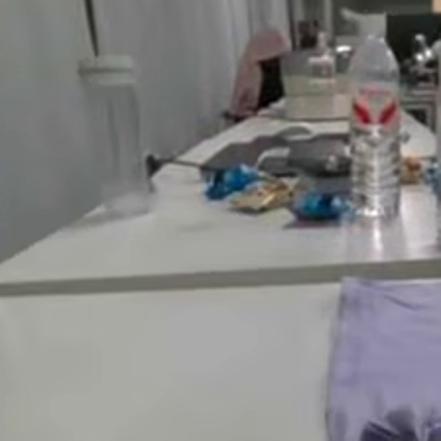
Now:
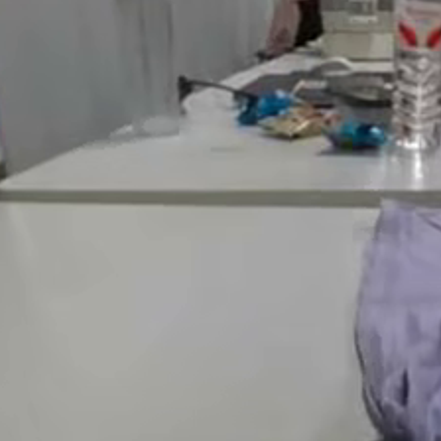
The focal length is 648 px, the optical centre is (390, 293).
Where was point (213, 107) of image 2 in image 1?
[181, 181]
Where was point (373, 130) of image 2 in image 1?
[334, 202]
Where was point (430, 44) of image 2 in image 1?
[382, 120]
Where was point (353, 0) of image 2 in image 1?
[312, 65]
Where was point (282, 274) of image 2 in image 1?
[253, 355]
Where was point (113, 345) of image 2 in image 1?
[100, 436]
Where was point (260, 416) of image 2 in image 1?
out of view
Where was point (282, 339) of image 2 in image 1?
[255, 419]
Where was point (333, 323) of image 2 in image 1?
[301, 401]
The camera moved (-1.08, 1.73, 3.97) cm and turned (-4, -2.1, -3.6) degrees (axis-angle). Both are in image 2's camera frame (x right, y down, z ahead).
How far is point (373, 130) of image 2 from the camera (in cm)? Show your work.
Same point in image 1: (334, 202)
Lens distortion: small
Corrected for the turn = (334, 202) rotated by (4, 2.1, 3.6) degrees = (365, 153)
Disparity in y = 153 − 130 = 23 px
Pixels from centre = 153 − 293 = -140 px
Depth = (focal length × move down − pixels from centre × move ahead) / disparity = (648 × 1.73 − (-140) × 3.97) / 23 = (1121.04 − (-555.8)) / 23 = 1676.84 / 23 = 72.9 cm
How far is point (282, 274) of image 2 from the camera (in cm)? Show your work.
Same point in image 1: (253, 355)
Lens distortion: small
Corrected for the turn = (253, 355) rotated by (4, 2.1, 3.6) degrees = (276, 301)
Disparity in y = 301 − 274 = 27 px
Pixels from centre = 301 − 293 = 8 px
Depth = (focal length × move down − pixels from centre × move ahead) / disparity = (648 × 1.73 − 8 × 3.97) / 27 = (1121.04 − 31.76) / 27 = 1089.28 / 27 = 40.3 cm
